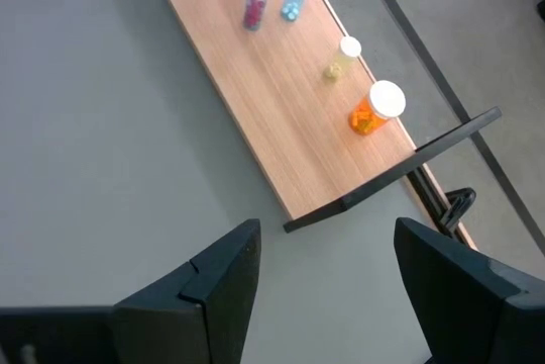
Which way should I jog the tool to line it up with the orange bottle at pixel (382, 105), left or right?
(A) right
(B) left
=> A
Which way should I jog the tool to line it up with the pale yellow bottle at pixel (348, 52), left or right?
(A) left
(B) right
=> B
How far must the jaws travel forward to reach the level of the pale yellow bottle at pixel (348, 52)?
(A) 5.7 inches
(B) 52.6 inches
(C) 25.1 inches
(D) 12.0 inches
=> D
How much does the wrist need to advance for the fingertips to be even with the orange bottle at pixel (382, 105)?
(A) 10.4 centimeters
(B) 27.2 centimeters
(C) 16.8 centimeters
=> B
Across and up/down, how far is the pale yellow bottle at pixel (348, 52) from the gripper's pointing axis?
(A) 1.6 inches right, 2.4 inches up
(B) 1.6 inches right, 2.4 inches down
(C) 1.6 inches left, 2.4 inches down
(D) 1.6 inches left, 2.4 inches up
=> A
